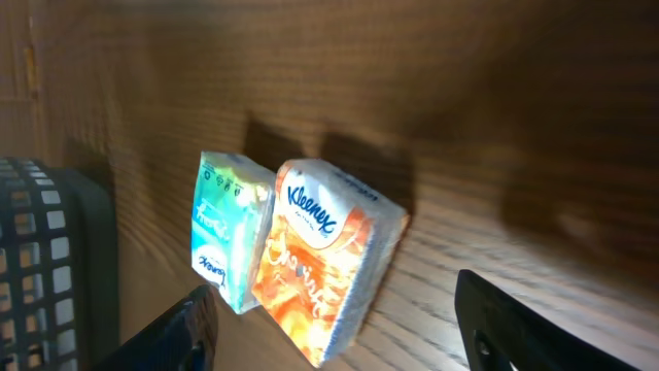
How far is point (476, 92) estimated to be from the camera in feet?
0.385

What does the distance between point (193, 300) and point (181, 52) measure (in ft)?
0.726

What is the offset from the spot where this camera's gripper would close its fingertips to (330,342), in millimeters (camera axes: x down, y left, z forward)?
(30, -2, 42)

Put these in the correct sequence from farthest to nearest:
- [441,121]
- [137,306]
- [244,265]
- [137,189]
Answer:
[137,306] → [137,189] → [244,265] → [441,121]

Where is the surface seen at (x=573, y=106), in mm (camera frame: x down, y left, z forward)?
(-23, -74, 100)

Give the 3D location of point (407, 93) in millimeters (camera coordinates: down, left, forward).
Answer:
(-36, -32, 134)

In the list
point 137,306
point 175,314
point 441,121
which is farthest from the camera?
point 137,306

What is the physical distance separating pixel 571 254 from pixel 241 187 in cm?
13.2

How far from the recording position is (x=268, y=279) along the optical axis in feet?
0.517

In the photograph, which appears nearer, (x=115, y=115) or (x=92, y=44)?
(x=115, y=115)

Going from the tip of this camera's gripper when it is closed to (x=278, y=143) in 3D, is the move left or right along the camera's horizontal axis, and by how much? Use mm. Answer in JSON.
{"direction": "left", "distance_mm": 27}

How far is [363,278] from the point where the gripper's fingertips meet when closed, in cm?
3.8

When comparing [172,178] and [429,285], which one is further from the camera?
[172,178]

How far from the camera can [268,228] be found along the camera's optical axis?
0.521ft

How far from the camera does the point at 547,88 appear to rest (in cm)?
10.4

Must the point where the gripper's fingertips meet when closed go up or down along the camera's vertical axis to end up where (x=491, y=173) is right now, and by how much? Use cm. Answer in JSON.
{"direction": "up", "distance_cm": 3.8}

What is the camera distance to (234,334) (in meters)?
0.232

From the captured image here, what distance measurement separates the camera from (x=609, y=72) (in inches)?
3.70

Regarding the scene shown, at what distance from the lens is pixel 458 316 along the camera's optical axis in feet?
0.304

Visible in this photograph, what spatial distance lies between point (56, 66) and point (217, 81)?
16.91 inches

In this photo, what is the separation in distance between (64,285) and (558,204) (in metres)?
0.422

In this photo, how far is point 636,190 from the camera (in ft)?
0.303

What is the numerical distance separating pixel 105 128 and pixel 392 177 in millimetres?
359

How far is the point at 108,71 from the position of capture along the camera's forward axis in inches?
13.69

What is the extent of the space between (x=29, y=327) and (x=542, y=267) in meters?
0.425

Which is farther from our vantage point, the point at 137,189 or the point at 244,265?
the point at 137,189

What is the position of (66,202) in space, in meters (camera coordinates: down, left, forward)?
(0.019, 0.266, 0.338)
